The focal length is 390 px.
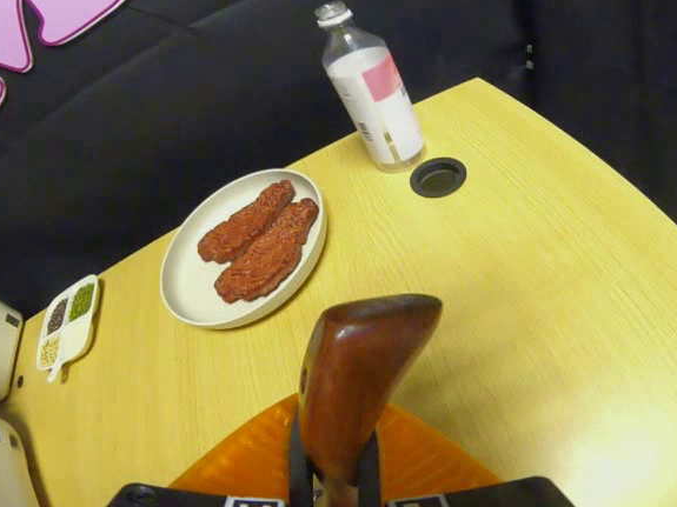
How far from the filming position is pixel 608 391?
0.580ft

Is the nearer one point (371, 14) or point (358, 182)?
point (358, 182)

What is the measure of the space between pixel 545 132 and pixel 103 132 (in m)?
0.578

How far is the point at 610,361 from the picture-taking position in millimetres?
187

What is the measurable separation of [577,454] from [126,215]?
0.677 m

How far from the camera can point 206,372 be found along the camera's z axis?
321mm

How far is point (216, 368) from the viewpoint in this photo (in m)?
0.320

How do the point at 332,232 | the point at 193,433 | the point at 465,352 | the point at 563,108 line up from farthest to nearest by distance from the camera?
the point at 563,108, the point at 332,232, the point at 193,433, the point at 465,352

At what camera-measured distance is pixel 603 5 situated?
0.361 metres

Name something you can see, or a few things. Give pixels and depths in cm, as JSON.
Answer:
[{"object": "wooden spoon", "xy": [352, 378], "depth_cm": 8.4}]

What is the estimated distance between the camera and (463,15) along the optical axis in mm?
512

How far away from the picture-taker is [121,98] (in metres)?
0.435

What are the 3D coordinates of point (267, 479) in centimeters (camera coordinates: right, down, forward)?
(-1.8, 6.8, 8.2)

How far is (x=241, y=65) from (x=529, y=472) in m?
0.599

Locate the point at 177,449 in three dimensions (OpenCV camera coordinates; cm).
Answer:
(-14.3, 20.3, 27.7)

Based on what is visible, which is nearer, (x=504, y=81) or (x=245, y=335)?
(x=245, y=335)

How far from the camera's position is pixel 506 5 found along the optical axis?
513mm

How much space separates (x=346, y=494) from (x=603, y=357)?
0.640 feet
